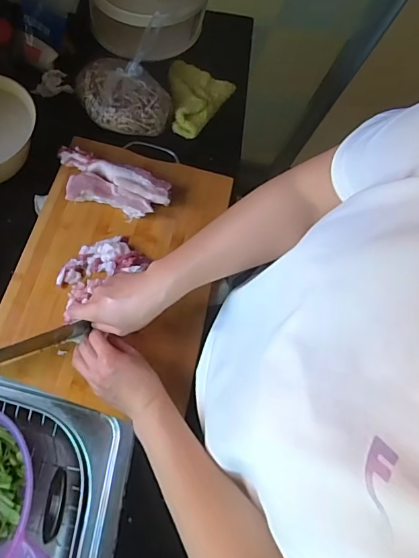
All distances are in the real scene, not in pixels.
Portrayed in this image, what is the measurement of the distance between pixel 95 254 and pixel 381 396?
0.440 m

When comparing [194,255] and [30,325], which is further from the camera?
[30,325]

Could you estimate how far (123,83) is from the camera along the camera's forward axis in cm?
70.9

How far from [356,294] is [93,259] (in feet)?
1.349

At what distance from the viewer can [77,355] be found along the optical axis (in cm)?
55.8

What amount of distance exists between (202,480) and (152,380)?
11.7cm

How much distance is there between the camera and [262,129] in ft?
5.233

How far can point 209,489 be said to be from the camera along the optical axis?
0.469 meters

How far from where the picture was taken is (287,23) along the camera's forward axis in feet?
3.592

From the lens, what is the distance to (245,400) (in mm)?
410

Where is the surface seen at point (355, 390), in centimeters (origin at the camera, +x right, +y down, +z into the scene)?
(7.8, 5.8, 30.1)

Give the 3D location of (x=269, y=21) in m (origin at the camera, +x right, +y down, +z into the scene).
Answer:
(0.159, -0.697, 1.082)

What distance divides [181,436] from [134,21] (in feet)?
2.273

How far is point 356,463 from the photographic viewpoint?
0.931ft

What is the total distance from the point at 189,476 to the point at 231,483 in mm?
39

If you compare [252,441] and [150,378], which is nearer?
[252,441]

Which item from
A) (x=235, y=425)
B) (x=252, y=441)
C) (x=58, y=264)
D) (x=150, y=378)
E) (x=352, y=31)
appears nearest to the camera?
(x=252, y=441)

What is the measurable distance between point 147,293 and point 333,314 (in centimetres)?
24.4

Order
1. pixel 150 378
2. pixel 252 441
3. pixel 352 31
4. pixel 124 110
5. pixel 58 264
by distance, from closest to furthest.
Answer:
pixel 252 441 → pixel 150 378 → pixel 58 264 → pixel 124 110 → pixel 352 31

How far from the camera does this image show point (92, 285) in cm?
61.7

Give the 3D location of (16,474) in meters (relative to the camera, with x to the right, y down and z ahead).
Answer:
(-0.277, 0.262, 0.622)

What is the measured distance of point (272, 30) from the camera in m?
1.118

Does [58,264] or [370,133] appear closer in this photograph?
[370,133]
